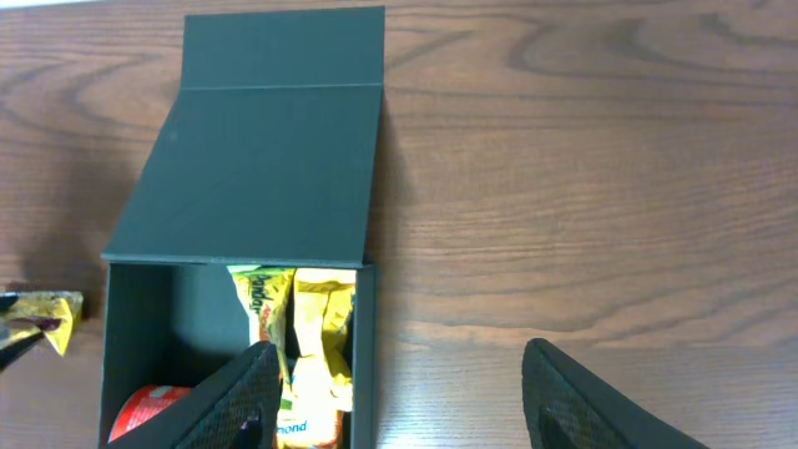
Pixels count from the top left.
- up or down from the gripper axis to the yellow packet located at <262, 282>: down
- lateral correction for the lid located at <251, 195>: left: 116mm
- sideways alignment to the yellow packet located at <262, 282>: left: 115mm
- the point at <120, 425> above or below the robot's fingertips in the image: below
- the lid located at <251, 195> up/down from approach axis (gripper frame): down: 43mm
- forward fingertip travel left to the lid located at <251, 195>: 229mm
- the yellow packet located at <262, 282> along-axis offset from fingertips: 219mm
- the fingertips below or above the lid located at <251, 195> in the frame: below
